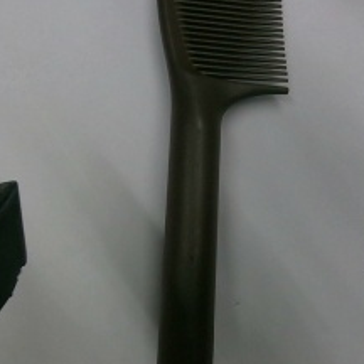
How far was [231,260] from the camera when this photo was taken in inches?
5.55

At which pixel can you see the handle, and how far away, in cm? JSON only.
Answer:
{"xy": [190, 224], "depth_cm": 12.8}

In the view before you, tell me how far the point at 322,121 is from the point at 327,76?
1.9 cm

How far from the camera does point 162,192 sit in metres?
0.142

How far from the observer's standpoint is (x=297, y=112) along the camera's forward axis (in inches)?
5.78

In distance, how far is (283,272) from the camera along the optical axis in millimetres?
141

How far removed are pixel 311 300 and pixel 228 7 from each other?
118 millimetres

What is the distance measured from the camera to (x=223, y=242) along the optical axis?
0.464ft

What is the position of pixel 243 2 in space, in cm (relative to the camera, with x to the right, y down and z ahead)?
(2.4, -7.1, 14.4)

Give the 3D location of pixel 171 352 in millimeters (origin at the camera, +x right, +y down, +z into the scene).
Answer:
(-4, 56, 120)

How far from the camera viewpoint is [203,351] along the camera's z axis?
120 mm

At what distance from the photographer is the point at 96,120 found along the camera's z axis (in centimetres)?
14.3

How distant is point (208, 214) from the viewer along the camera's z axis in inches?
5.09

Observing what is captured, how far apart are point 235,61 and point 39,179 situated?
3.48 inches
